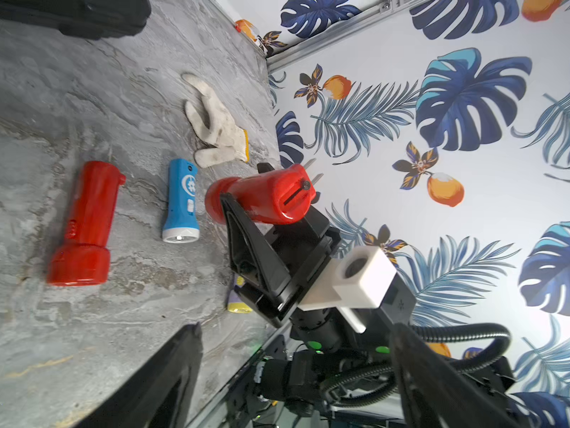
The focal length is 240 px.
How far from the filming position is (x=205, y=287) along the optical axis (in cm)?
41.1

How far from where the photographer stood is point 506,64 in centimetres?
52.7

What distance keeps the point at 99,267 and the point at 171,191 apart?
138mm

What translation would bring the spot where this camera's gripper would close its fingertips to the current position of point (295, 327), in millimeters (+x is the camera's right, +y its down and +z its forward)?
(6, 56, 137)

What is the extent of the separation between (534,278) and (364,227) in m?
0.383

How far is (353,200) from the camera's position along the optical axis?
705 millimetres

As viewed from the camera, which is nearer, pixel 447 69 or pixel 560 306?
pixel 560 306

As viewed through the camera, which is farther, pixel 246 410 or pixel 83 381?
pixel 246 410

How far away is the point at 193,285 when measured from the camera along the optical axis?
39.0 cm

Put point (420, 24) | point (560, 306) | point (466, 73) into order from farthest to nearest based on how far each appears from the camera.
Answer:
point (420, 24), point (466, 73), point (560, 306)

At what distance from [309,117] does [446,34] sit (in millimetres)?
414

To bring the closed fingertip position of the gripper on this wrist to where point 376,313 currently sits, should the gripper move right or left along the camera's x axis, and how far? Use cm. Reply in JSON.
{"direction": "right", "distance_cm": 6.3}

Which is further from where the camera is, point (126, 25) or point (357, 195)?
point (357, 195)

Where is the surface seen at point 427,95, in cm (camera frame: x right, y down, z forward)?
(38.2, -29.7, 60.8)

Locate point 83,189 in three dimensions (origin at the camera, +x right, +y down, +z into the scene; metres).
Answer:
(-0.206, -0.024, 0.255)

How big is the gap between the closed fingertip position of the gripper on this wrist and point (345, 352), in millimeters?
202

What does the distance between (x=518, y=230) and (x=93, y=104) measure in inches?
32.03

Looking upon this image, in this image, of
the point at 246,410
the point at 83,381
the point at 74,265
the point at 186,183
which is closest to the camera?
the point at 74,265

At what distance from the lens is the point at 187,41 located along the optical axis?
444 millimetres

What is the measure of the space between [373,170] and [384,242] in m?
0.195

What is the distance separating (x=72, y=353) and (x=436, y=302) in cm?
69.7

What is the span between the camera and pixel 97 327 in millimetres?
275

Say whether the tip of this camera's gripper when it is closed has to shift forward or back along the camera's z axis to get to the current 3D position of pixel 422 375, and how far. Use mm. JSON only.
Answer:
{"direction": "back", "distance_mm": 21}

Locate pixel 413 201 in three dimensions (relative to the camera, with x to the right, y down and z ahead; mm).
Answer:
(346, -32, 626)

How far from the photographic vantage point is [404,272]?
638 mm

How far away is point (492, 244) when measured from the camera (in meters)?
0.545

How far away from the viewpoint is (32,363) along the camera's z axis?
0.231m
